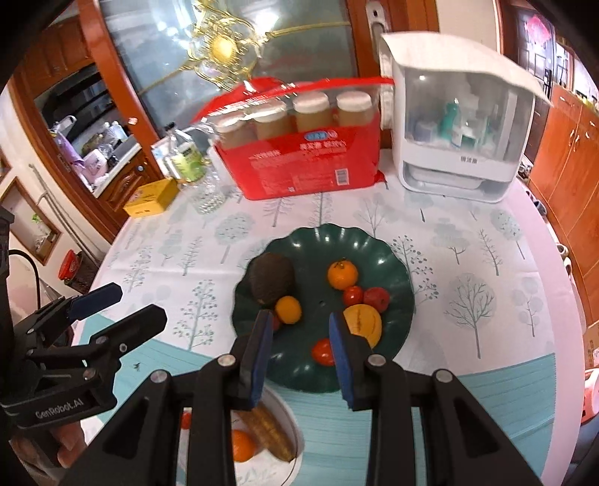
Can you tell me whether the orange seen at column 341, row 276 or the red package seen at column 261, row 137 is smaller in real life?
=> the orange
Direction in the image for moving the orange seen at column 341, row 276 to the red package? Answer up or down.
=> up
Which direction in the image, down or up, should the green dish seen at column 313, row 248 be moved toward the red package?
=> up
